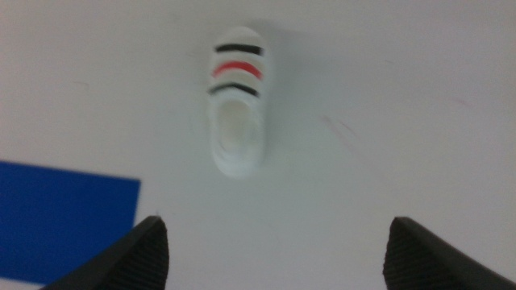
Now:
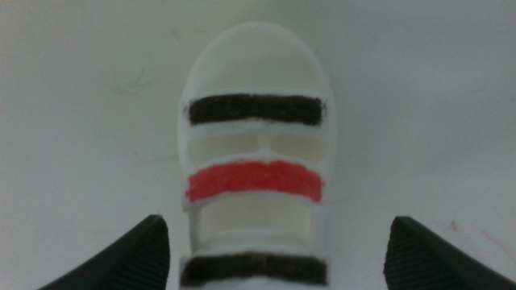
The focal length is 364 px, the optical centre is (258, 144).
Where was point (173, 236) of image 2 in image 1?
[210, 127]
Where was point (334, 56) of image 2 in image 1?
[290, 54]
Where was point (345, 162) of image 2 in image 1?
[292, 99]
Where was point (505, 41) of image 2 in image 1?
[364, 52]
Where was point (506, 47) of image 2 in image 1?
[365, 55]
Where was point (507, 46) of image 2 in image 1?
[365, 54]
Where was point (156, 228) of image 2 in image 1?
on the gripper
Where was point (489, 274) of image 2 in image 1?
on the gripper
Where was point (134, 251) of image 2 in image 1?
on the gripper
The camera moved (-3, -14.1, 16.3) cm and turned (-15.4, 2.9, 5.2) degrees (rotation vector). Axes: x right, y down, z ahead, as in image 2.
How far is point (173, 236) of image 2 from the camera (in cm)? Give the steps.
Match in image 1: (210, 127)
Lens distortion: small
Corrected for the turn = (210, 127) rotated by (15.4, -2.9, -5.2) degrees = (182, 30)
Parallax in y = 30 − 236 = -206 px
Pixels from centre = 30 − 144 = -114 px
Depth = (focal length × move down − pixels from centre × move ahead) ÷ parallax = (364 × (-14.1) − (-114) × 16.3) ÷ (-206) = (-5132.4 − (-1858.2)) ÷ (-206) = -3274.2 ÷ (-206) = 15.9 cm
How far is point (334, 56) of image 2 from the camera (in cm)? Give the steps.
Match in image 1: (290, 54)
Lens distortion: small
Corrected for the turn = (290, 54) rotated by (15.4, -2.9, -5.2) degrees = (260, -62)
Parallax in y = -62 − 56 = -118 px
Pixels from centre = -62 − 144 = -206 px
Depth = (focal length × move down − pixels from centre × move ahead) ÷ parallax = (364 × (-14.1) − (-206) × 16.3) ÷ (-118) = (-5132.4 − (-3357.8)) ÷ (-118) = -1774.6 ÷ (-118) = 15.0 cm
